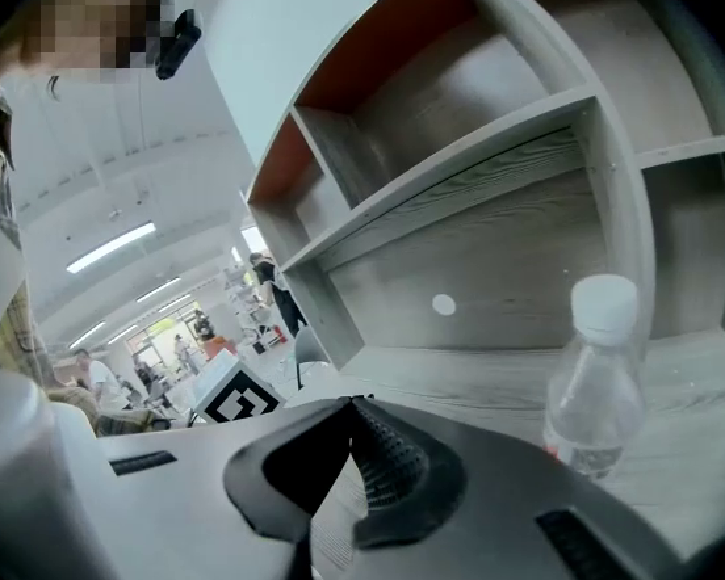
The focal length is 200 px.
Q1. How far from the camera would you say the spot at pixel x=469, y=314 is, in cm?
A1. approx. 36.7 centimeters

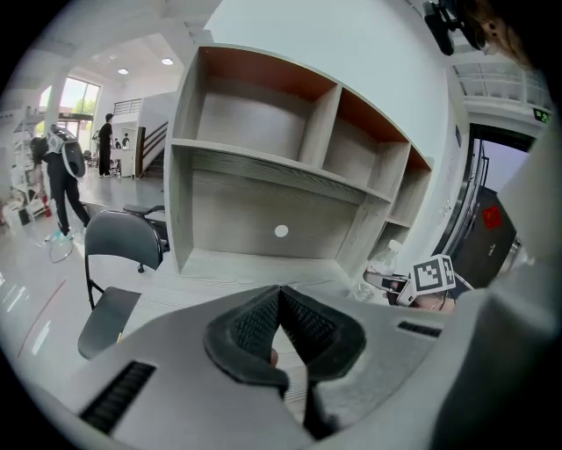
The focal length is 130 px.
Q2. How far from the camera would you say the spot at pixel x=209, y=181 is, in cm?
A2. approx. 35.1 centimeters

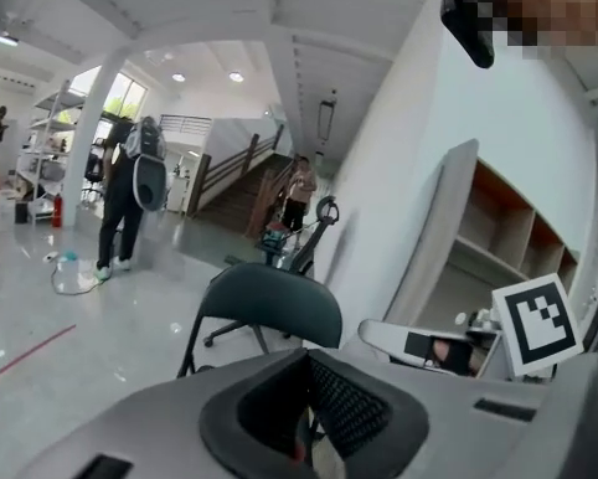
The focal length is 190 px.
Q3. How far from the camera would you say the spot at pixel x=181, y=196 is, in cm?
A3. approx. 357.7 centimeters

